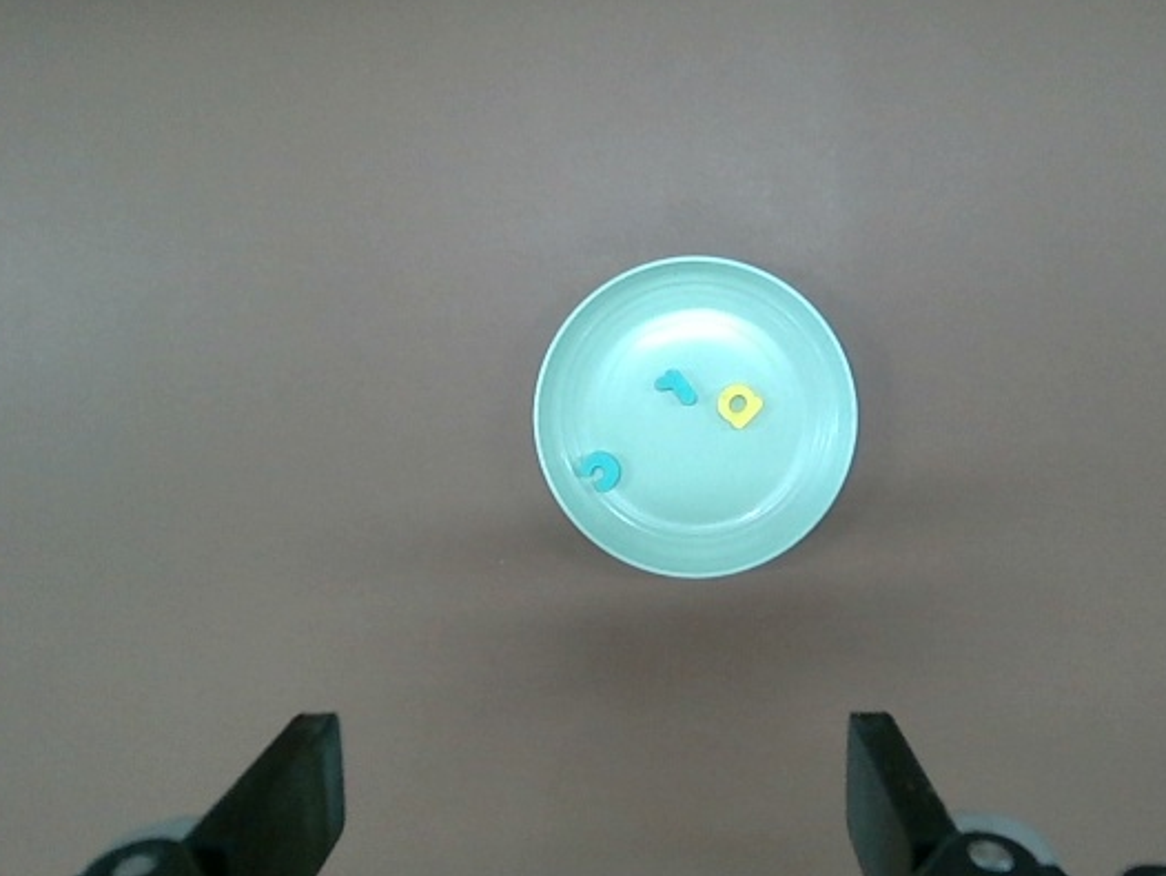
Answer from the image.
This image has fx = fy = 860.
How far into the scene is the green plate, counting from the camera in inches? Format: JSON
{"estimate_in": 21.2}
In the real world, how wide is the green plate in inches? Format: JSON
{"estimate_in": 7.7}
